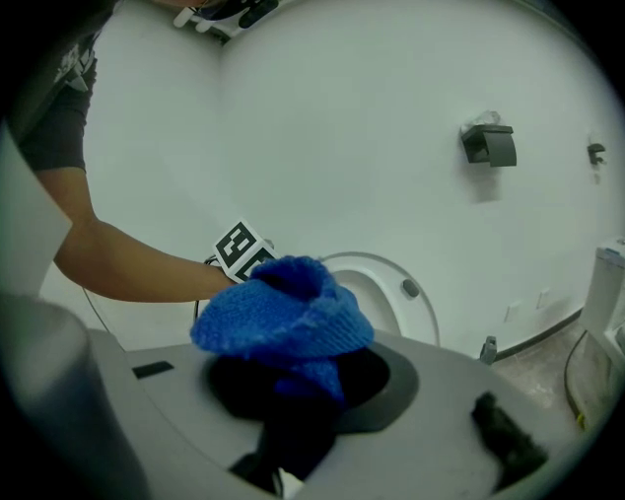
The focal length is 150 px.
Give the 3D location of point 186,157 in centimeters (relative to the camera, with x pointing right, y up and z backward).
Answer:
(-55.1, 40.5, -47.3)

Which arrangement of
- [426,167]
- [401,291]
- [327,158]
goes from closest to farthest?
[401,291] → [426,167] → [327,158]

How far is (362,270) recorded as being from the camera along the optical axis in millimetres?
284

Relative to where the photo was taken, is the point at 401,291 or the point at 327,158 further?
the point at 327,158

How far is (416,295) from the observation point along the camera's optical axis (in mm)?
243

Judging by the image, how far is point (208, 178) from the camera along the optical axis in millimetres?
575

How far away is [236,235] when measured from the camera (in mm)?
202

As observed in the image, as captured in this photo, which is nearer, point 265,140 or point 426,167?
point 426,167

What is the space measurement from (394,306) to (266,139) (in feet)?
2.544

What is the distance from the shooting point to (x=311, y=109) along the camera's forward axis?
1.537ft

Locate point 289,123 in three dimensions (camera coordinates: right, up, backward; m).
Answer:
(-0.099, 0.535, -0.515)

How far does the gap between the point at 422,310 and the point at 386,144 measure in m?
0.490

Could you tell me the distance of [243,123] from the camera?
23.52 inches

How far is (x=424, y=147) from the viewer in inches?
13.62

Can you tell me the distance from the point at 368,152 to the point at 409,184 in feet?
0.566

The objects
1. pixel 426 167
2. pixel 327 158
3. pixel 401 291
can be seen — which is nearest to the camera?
pixel 401 291

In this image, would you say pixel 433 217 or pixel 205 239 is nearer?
pixel 433 217

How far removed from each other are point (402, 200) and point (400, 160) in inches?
5.28

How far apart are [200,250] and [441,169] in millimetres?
915

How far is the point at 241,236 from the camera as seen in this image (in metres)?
0.198

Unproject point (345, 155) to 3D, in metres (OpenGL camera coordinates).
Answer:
(0.113, 0.324, -0.453)

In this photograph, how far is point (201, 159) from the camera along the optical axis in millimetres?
535

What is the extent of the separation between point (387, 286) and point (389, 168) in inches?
14.43
